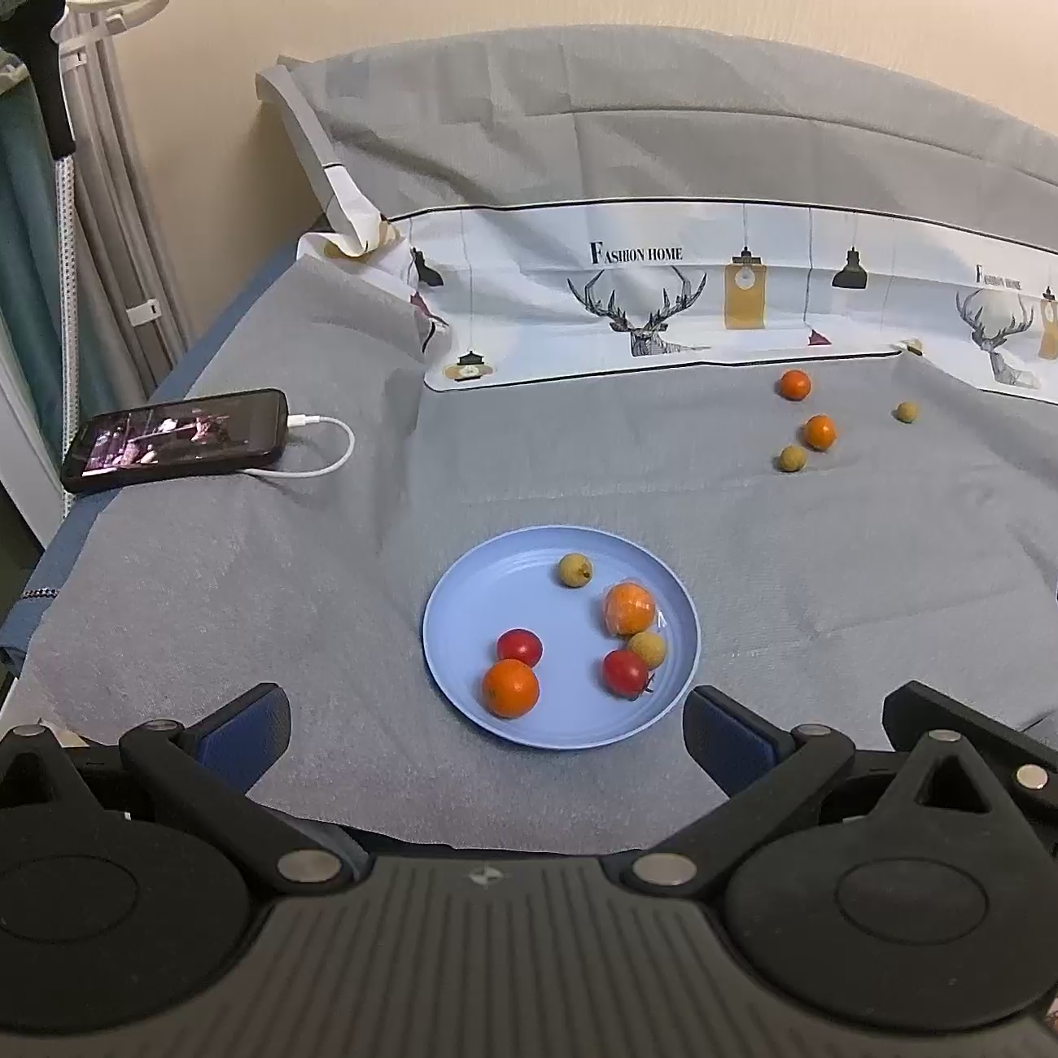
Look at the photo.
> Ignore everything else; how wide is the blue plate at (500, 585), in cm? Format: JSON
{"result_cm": 19.9}
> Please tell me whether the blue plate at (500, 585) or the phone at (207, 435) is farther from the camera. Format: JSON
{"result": "blue plate"}
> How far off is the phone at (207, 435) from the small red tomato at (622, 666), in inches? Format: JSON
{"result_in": 12.6}
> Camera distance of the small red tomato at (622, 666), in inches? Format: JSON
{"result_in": 15.7}
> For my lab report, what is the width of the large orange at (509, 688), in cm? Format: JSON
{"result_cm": 3.9}
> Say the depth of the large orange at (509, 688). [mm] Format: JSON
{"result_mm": 383}
